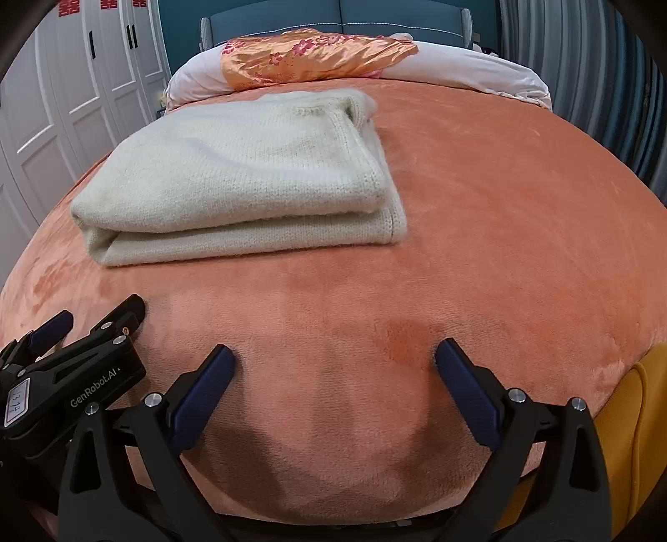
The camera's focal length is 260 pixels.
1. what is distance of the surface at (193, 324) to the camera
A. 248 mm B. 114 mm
B
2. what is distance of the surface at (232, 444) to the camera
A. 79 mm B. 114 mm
A
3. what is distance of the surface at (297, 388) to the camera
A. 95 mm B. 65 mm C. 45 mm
A
